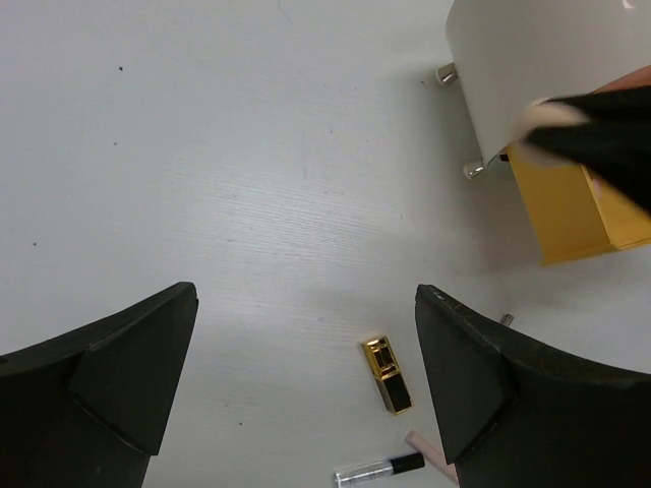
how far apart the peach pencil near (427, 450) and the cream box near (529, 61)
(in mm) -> 372
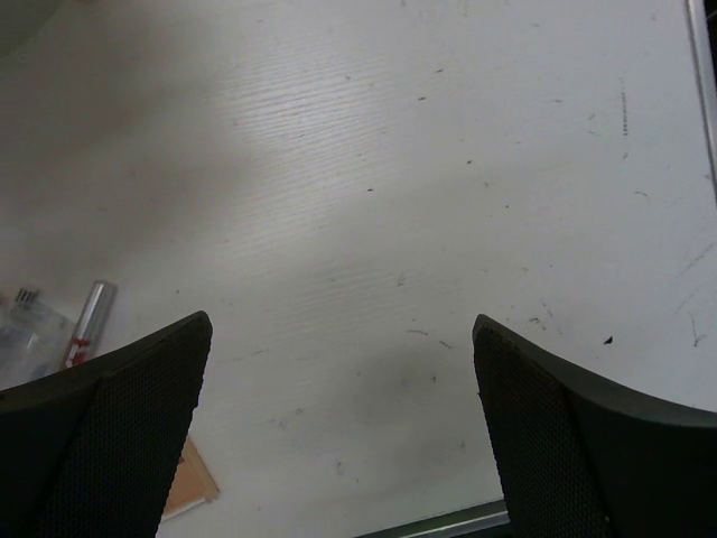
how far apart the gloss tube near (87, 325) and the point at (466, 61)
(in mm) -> 314
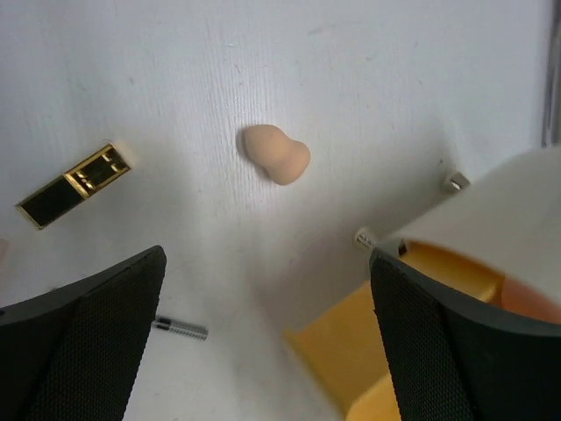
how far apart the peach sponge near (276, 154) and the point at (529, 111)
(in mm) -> 341
